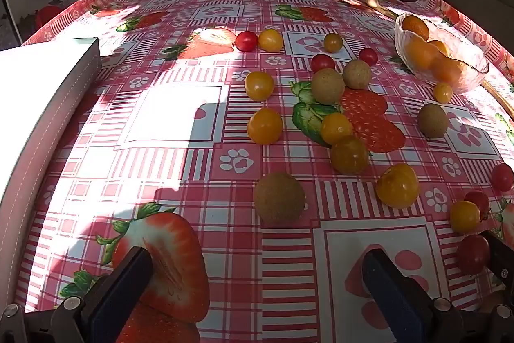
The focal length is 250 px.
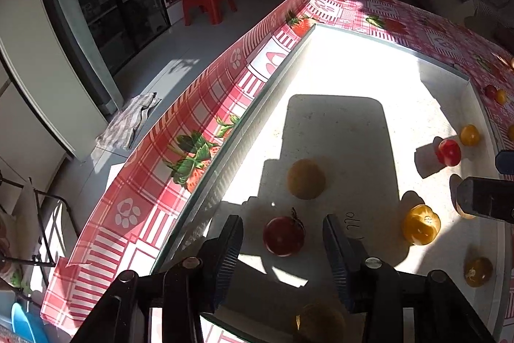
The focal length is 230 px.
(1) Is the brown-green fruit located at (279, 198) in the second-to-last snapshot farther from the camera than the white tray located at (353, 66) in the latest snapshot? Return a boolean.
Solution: false
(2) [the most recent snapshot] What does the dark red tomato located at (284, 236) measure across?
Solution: 0.023 m
